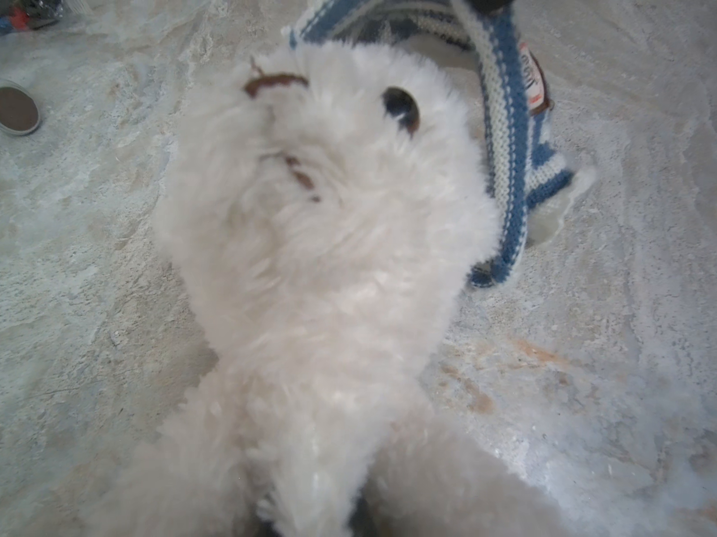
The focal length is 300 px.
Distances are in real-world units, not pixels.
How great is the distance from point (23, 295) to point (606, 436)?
1.042ft

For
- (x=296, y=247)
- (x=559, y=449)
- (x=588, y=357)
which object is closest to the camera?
(x=296, y=247)

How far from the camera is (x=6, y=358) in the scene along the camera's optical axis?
0.130 meters

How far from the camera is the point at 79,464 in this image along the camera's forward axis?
0.119m

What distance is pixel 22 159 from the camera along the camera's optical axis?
17.4cm

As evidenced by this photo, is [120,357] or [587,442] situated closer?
[120,357]

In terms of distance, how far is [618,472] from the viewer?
15.8 centimetres

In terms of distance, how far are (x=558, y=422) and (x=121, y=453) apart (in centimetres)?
21.5

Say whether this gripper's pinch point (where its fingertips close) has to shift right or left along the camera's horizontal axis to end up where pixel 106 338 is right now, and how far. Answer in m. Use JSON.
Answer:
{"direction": "left", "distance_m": 0.121}

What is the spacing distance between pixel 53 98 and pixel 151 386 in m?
0.218

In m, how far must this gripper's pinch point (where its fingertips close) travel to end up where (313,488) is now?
0.034

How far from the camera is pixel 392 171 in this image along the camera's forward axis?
69 mm

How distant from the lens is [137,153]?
18.8cm

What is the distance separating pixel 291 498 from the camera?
0.058m

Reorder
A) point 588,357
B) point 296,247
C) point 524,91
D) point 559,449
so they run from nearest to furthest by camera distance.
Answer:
point 296,247 → point 524,91 → point 559,449 → point 588,357

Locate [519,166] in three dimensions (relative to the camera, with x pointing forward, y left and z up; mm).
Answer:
(131, -62, 37)

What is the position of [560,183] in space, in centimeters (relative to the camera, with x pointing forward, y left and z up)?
(16.7, -9.8, 3.8)

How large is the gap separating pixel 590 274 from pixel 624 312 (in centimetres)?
2.5

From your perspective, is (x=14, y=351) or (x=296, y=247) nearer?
(x=296, y=247)

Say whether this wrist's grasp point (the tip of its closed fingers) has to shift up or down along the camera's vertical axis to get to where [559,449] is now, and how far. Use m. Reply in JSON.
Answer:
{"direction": "down", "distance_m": 0.027}

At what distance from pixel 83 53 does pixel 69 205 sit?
136 mm

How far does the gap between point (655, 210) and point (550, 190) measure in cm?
11.7

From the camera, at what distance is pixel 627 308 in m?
0.195

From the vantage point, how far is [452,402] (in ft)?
0.520

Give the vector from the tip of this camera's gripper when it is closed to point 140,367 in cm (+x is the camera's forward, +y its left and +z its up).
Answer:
(4.9, 9.9, 0.8)

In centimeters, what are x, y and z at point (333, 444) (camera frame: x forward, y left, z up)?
(6.2, 0.6, -3.5)
